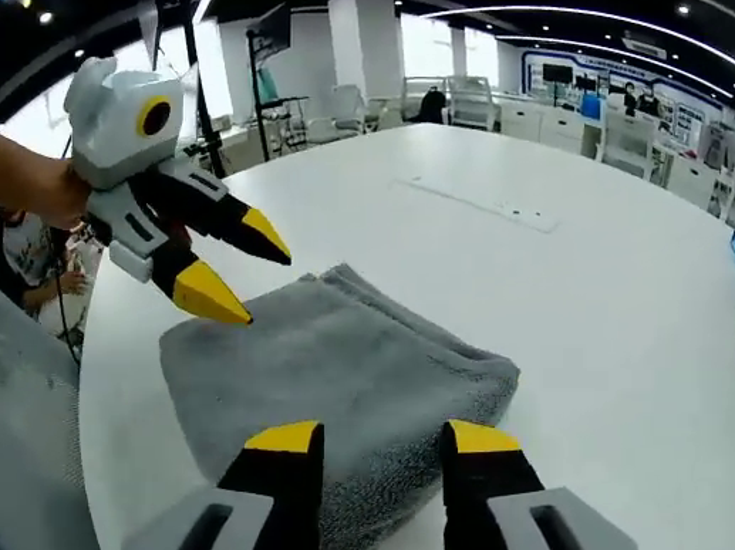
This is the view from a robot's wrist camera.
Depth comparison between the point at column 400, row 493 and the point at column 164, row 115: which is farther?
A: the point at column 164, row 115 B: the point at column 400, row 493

A

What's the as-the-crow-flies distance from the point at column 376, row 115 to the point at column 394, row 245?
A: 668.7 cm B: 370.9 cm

B

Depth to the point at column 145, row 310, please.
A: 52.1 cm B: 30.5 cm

B

